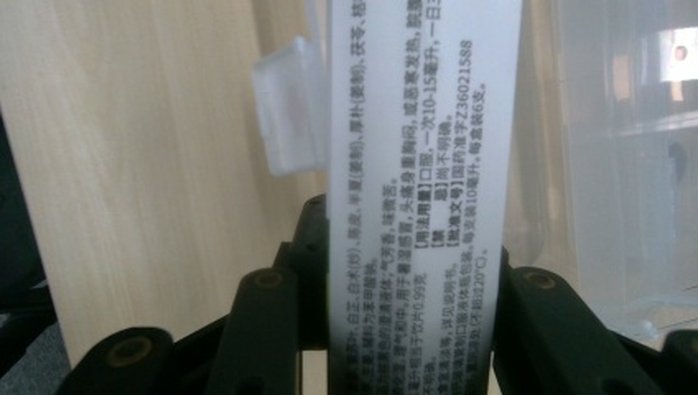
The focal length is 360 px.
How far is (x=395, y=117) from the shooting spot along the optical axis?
5.8 cm

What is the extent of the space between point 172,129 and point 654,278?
0.456 metres

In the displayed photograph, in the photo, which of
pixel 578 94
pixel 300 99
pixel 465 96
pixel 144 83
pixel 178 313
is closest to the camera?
pixel 465 96

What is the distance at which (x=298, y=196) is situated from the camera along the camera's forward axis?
11.02 inches

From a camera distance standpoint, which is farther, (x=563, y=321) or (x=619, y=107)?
(x=619, y=107)

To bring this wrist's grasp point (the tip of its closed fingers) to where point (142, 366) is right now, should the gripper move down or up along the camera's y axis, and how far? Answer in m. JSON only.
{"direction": "down", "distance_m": 0.020}

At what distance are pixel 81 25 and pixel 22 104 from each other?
0.068 meters

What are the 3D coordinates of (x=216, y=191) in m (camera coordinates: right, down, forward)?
(-0.100, -0.004, 0.270)

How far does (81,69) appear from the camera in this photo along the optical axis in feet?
0.811

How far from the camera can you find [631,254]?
340 millimetres

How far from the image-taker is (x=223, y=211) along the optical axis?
10.73 inches

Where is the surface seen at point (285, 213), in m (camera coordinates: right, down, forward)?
(-0.049, 0.012, 0.280)

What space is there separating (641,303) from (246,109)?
0.410 metres

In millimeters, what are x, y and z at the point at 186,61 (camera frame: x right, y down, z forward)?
(-116, -98, 257)

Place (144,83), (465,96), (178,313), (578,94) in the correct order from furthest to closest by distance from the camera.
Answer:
(578,94), (178,313), (144,83), (465,96)

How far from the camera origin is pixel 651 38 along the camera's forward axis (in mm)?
311

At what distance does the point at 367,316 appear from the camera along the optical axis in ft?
0.217

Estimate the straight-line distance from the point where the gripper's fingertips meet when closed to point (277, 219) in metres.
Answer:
0.179

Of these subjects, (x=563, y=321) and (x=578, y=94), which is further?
(x=578, y=94)

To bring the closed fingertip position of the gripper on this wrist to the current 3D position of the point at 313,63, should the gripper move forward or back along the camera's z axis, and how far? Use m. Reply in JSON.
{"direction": "forward", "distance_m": 0.064}

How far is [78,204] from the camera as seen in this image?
0.843 feet

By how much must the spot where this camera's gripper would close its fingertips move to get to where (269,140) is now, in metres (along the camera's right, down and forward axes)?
(-0.057, -0.041, 0.108)

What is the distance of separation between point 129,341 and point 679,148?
44.6cm

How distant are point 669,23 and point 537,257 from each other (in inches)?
9.20

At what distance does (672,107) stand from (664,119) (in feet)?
0.040

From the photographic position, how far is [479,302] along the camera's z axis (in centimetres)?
6.8
